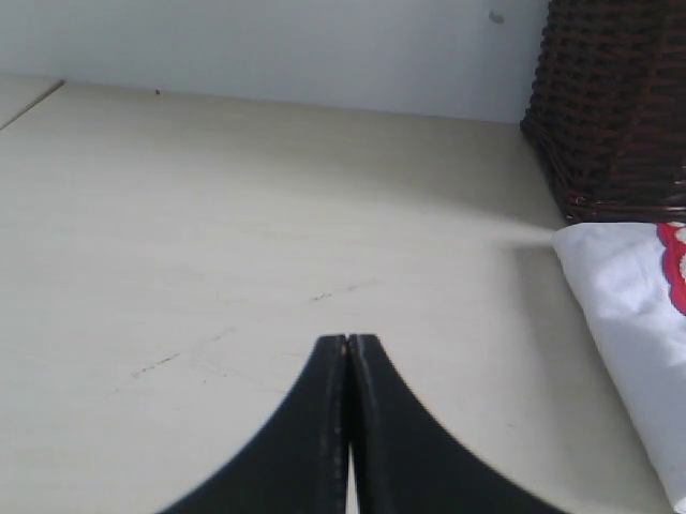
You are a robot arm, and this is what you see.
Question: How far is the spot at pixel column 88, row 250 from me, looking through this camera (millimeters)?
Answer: 415 millimeters

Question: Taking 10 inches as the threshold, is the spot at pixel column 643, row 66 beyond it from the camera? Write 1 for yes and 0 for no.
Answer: 1

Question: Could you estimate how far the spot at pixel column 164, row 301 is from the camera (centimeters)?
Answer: 37.4 centimeters

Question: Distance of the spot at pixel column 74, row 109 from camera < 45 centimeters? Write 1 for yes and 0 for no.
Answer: 0

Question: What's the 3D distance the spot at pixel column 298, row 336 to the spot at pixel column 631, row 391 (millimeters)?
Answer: 203 millimeters

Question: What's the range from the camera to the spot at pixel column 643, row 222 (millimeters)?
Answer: 465 millimeters

